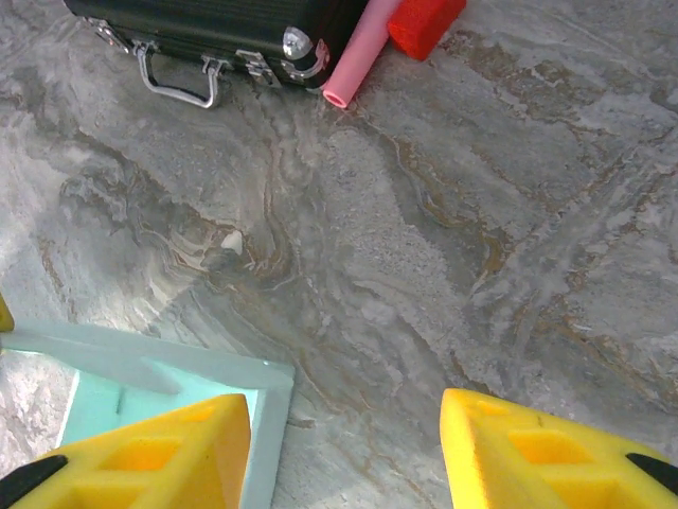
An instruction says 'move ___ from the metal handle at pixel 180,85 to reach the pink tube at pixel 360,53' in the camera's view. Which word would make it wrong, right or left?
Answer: Left
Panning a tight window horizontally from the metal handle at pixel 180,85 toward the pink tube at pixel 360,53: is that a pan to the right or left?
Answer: Right
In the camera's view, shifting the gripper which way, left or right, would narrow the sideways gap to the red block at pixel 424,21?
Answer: Right
